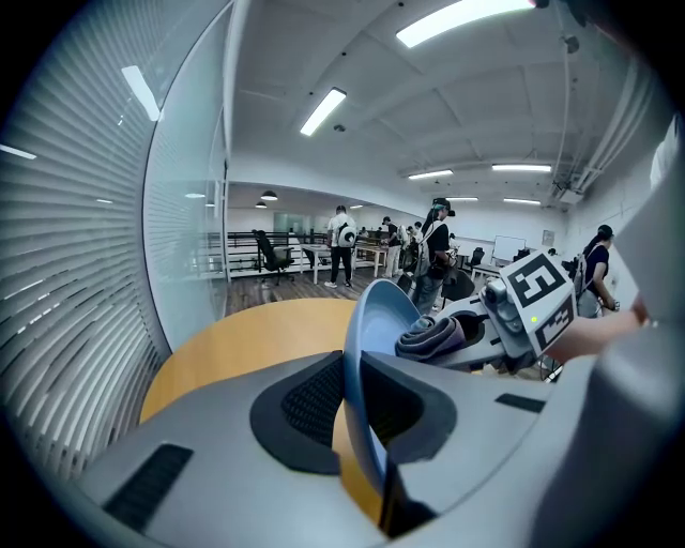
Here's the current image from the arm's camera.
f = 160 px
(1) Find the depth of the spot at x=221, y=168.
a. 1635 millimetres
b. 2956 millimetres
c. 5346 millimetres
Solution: a
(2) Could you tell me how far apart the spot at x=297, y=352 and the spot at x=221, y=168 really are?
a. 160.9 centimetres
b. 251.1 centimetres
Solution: b
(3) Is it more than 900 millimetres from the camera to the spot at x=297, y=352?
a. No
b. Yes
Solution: a
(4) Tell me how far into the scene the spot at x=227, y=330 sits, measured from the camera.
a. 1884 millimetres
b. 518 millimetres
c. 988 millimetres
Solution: b
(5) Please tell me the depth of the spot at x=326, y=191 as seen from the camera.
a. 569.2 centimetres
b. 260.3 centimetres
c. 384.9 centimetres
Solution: c
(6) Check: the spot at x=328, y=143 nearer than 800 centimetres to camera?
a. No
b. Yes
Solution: b
